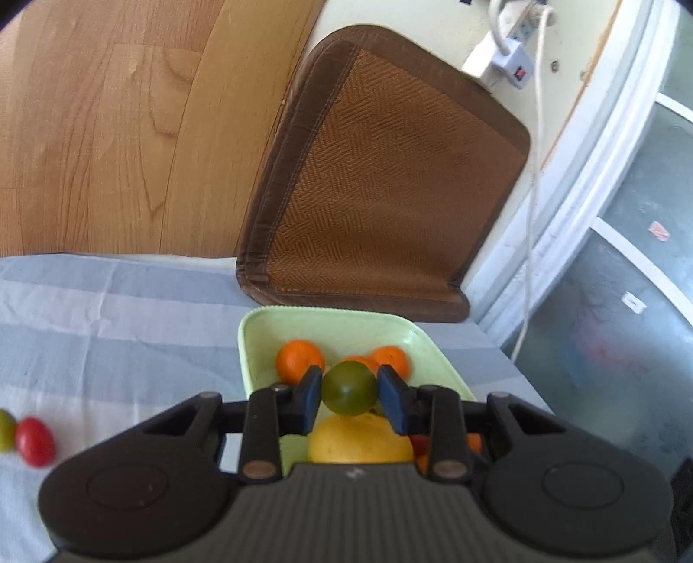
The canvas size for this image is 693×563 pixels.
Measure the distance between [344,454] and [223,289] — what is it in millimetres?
231

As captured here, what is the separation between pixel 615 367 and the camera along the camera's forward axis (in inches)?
14.75

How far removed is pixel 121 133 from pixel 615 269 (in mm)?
654

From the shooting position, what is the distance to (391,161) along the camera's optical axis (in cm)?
34.2

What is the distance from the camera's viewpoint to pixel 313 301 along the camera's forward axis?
36.7cm

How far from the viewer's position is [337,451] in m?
0.16

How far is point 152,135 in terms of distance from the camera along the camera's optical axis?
229 mm

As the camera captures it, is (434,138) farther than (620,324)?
No

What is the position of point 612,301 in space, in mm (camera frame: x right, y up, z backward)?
(402, -6, -387)

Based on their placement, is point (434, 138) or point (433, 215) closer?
point (434, 138)

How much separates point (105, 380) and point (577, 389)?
2.013 feet

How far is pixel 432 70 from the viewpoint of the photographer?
10.51 inches

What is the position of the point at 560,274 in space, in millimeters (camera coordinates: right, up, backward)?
(350, 40, -471)

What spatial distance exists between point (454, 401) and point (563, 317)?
490 mm

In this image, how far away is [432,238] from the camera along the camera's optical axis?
456 mm

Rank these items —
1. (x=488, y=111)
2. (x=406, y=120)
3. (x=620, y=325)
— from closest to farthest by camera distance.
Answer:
(x=406, y=120), (x=488, y=111), (x=620, y=325)

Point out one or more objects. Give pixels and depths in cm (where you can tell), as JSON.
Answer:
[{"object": "brown woven mat", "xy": [381, 182], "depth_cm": 35.7}, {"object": "green tomato", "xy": [348, 388], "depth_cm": 14.4}, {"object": "red tomato", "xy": [34, 441]}, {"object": "yellow fruit", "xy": [359, 439], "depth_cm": 16.3}]

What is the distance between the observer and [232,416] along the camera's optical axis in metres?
0.09
